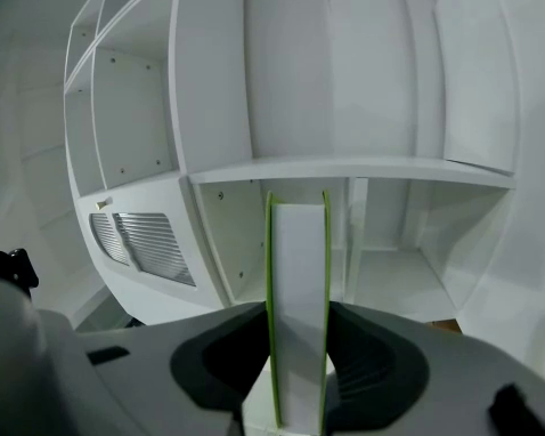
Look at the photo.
Of the spot at <286, 148> and the book at <297, 305>, the one nearer the lens is the book at <297, 305>.
From where the picture was taken, the spot at <293, 328> is about 0.081 m away.
The picture puts the spot at <437, 245> at a depth of 0.303 m.
Looking through the camera, the spot at <201, 227> is about 0.292 m away.
Seen from the camera, the spot at <245, 227> lies at a depth of 0.406 m.
The estimated distance from the spot at <216, 178> to the book at <297, 305> is 0.215 m.
